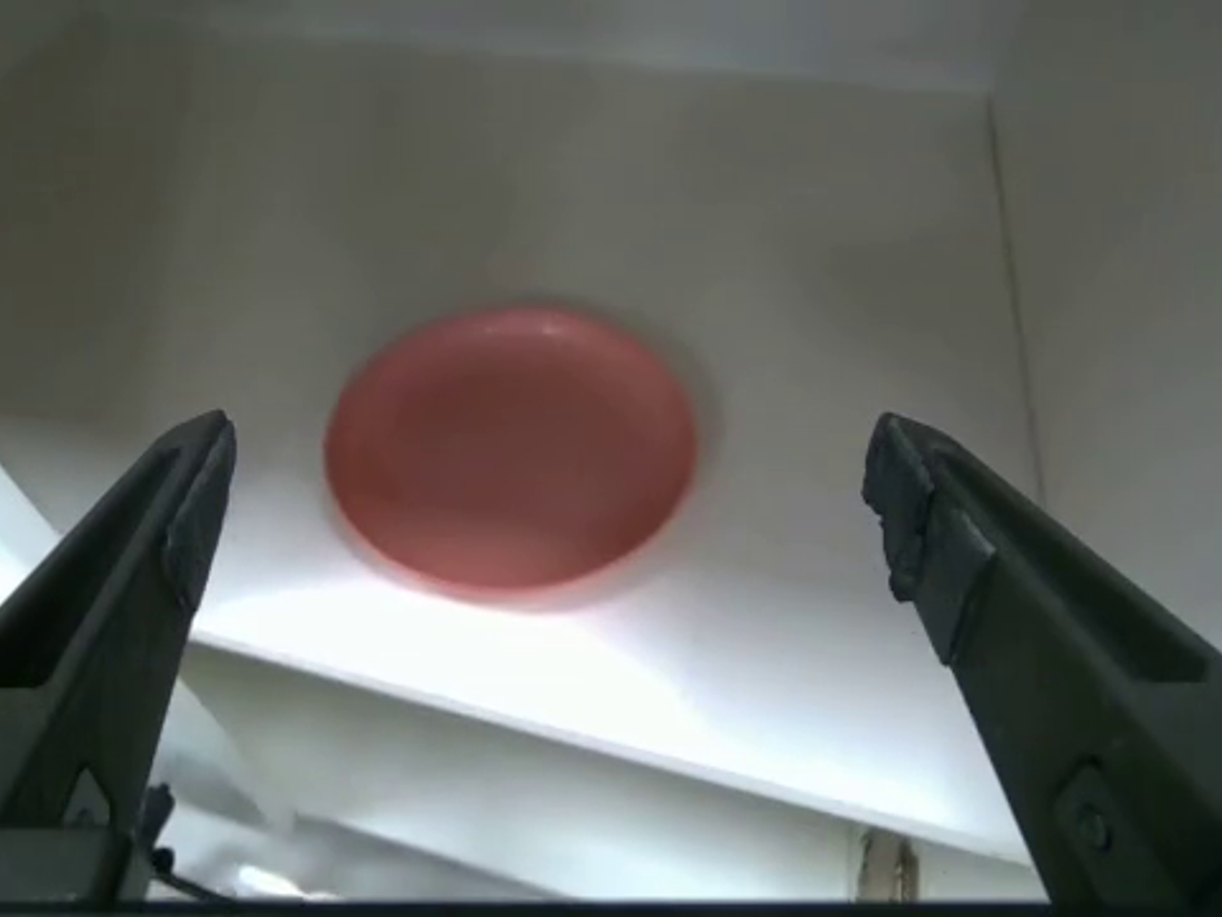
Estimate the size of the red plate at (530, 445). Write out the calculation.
Physical span: about 15.6 cm
Opposite edges: (332, 488), (691, 411)
Span in the image = sqrt((691 - 332)^2 + (488 - 411)^2) = 367 px
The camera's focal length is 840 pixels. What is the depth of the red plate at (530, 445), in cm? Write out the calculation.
Depth = focal length * physical span / span in the image = 840 * 15.6 / 367 = 35.7 cm
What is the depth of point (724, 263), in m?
0.425
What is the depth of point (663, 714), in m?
0.303
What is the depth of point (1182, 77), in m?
0.321
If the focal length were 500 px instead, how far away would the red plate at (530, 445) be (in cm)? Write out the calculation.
Depth = focal length * physical span / span in the image = 500 * 15.6 / 367 = 21.3 cm
